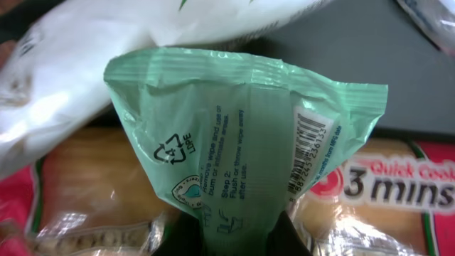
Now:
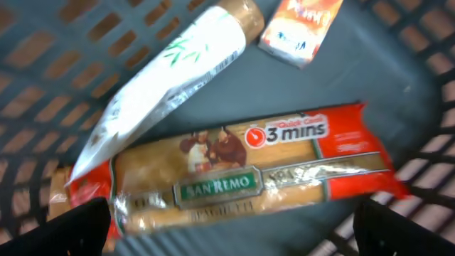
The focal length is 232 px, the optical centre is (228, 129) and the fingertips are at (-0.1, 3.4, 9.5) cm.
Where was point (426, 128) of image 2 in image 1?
out of view
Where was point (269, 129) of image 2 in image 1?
[352, 169]
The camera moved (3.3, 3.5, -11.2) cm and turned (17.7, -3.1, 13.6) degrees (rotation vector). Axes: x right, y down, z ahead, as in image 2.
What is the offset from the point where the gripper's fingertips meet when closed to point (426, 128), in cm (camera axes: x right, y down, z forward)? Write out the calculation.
Match in image 1: out of view, so can't triangulate
Estimated depth ~ 22.2 cm
Right of the camera ~ 19.3 cm
Down from the camera ~ -0.1 cm
From the fingertips = (right, down, depth) - fingertips = (19.3, -0.1, 22.2) - (-0.1, 3.4, 9.5) = (19.4, -3.5, 12.7) cm
Would the fingertips close on that exact spot? no
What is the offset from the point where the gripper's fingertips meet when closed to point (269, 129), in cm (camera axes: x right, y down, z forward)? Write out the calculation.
Match in image 1: (352, 169)
Lens distortion: small
Corrected for the turn = (352, 169) rotated by (-17.7, 3.1, -13.6) degrees = (397, 214)
Disparity in x = 397 - 269 = 128 px
Pixels from centre = 397 - 228 = 169 px
Depth = (focal length * move right - pixels from centre * move ahead) / disparity = (232 * 3.3 - 169 * (-11.2)) / 128 = (765.6 - (-1892.8)) / 128 = 2658.4 / 128 = 20.8 cm
Right of the camera = (x - centre x) * depth / focal length = (269 - 228) * 20.8 / 232 = 3.7 cm
Down from the camera = (y - centre y) * depth / focal length = (129 - 129) * 20.8 / 232 = 0.0 cm
From the fingertips = (right, down, depth) - fingertips = (3.7, 0.0, 20.8) - (-0.1, 3.4, 9.5) = (3.8, -3.4, 11.3) cm
Would the fingertips close on that exact spot? no
